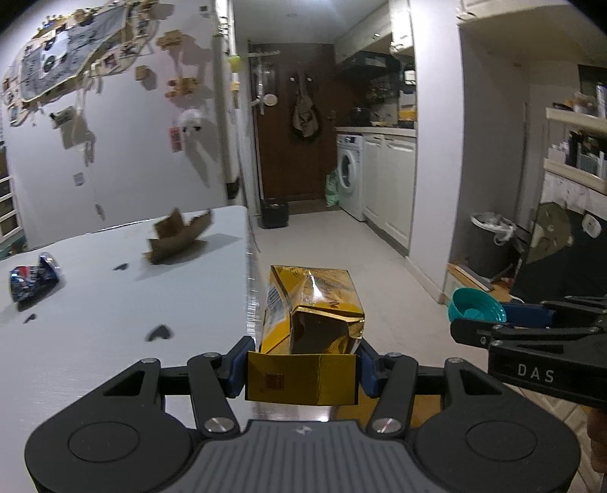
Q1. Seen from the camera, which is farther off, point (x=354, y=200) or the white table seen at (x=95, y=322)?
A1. point (x=354, y=200)

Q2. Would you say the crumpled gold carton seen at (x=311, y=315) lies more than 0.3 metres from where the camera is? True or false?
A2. false

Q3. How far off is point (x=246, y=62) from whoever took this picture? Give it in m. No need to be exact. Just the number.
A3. 2.2

